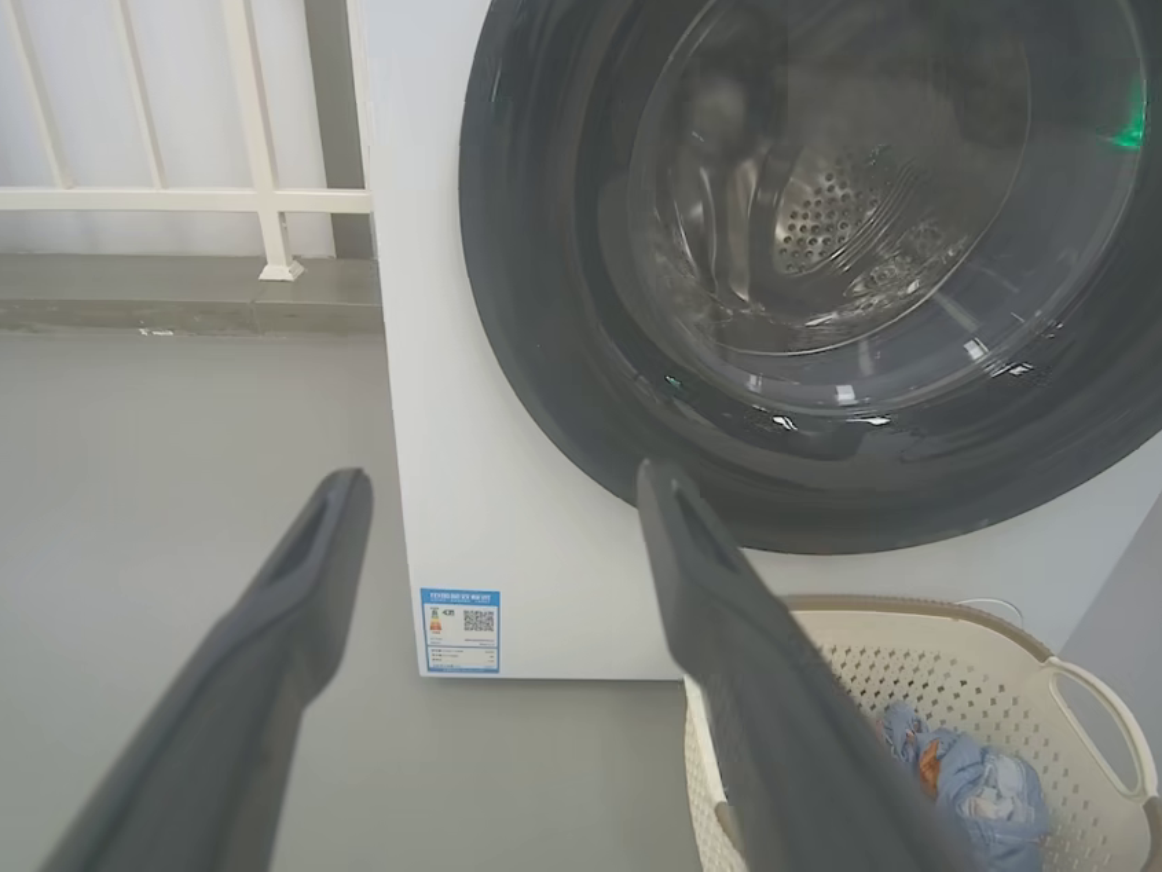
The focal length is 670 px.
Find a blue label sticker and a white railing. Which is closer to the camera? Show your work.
Blue label sticker: at (459, 612), depth: about 56.8 cm
White railing: at (294, 200), depth: about 130.0 cm
Depths: 56.8 < 130.0
Closer to the camera: blue label sticker
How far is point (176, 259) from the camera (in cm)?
141.9
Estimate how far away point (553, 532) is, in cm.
52.3
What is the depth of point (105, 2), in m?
1.10
